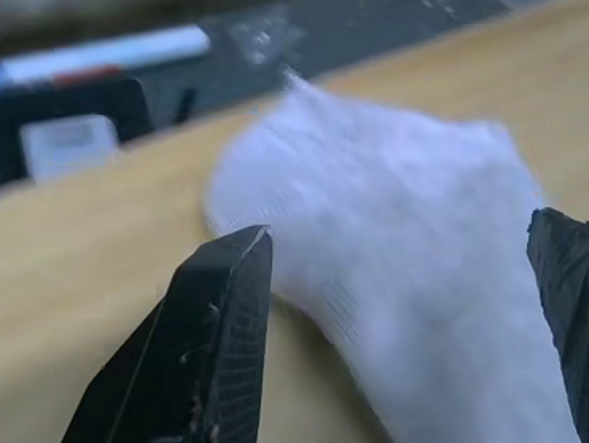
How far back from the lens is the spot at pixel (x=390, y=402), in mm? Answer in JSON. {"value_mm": 130}
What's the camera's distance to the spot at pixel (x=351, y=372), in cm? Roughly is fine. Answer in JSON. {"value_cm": 13}
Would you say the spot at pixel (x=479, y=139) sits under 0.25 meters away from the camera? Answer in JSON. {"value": true}
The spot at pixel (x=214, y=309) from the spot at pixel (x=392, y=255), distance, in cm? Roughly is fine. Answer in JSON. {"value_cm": 8}
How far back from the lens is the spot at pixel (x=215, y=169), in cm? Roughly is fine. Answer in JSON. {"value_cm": 16}
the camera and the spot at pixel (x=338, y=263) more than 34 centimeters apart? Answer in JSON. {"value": false}
